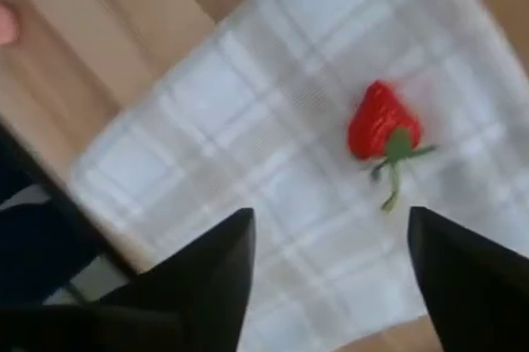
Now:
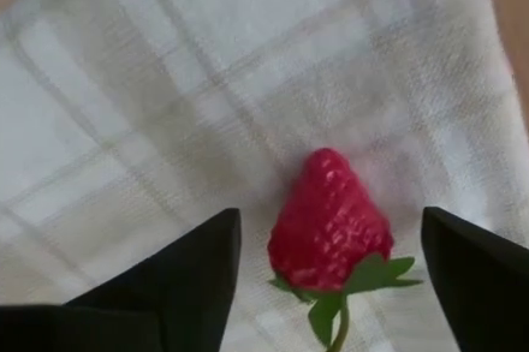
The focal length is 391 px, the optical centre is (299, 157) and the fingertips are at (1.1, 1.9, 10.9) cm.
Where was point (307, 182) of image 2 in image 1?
[367, 101]
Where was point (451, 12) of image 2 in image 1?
out of view
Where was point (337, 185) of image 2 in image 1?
[381, 99]
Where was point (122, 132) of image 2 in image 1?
[266, 88]
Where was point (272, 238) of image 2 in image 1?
[347, 139]
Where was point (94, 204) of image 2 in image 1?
[254, 132]
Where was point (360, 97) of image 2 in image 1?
[393, 47]
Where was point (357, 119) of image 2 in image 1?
[395, 60]
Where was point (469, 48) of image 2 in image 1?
[454, 7]
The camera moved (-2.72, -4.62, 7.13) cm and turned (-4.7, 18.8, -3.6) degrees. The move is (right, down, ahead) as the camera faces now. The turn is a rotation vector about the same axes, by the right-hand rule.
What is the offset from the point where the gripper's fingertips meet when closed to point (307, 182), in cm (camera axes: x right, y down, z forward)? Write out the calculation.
Same point in image 1: (367, 101)
Lens distortion: small
With the camera's turn undone = (367, 101) rotated by (4.7, -18.8, 3.6) degrees = (242, 68)
Shift in y = 68 - 182 = -114 px
Pixels from centre = 68 - 157 = -89 px
Depth = (focal length * move down - pixels from centre * move ahead) / shift = (391 * (-4.62) - (-89) * 7.13) / (-114) = (-1806.42 - (-634.57)) / (-114) = -1171.85 / (-114) = 10.3 cm
Right of the camera = (x - centre x) * depth / focal length = (307 - 299) * 10.3 / 391 = 0.2 cm
Down from the camera = (y - centre y) * depth / focal length = (182 - 157) * 10.3 / 391 = 0.7 cm
Offset = (right, down, depth) - fingertips = (0.2, 0.7, 10.3) - (1.1, 1.9, 10.9) = (-0.9, -1.2, -0.6) cm
Between the fingers? maybe
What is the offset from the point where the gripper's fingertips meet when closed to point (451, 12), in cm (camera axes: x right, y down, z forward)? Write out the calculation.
Same point in image 1: out of view, so can't triangulate
Depth: about 9.0 cm
Right of the camera = (x - centre x) * depth / focal length = (451 - 299) * 9.0 / 391 = 3.5 cm
Down from the camera = (y - centre y) * depth / focal length = (12 - 157) * 9.0 / 391 = -3.3 cm
Offset = (right, down, depth) - fingertips = (3.5, -3.3, 9.0) - (1.1, 1.9, 10.9) = (2.4, -5.2, -1.9) cm
Between the fingers? no
